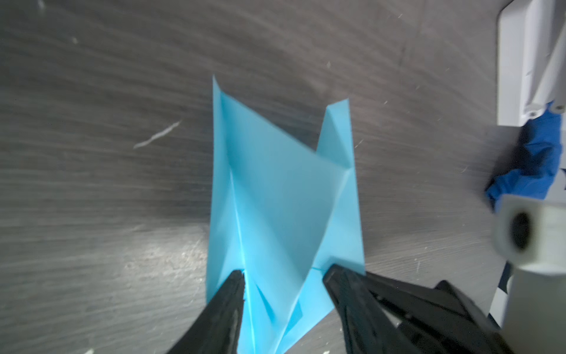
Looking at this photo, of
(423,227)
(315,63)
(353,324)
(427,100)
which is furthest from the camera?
(423,227)

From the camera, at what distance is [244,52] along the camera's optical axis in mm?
111

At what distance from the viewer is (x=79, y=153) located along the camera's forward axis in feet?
0.289

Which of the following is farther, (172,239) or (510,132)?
(510,132)

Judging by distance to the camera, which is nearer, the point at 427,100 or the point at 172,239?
the point at 172,239

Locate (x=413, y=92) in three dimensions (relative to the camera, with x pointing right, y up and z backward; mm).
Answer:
(115, 67, -185)

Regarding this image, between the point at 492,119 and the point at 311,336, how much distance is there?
34.9 cm

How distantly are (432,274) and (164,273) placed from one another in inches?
13.16

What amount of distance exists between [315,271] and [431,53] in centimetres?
20.9

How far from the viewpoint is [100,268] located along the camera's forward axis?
0.100m

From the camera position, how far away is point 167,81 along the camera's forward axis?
0.098 meters

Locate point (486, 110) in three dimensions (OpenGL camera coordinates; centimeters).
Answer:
(25.9, 7.2, -26.0)

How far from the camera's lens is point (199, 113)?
0.350 feet

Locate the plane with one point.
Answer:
(276, 189)

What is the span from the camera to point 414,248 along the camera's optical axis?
0.796ft

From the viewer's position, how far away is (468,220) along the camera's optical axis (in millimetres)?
304

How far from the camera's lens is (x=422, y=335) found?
4.23 inches

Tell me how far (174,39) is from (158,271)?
0.116 m
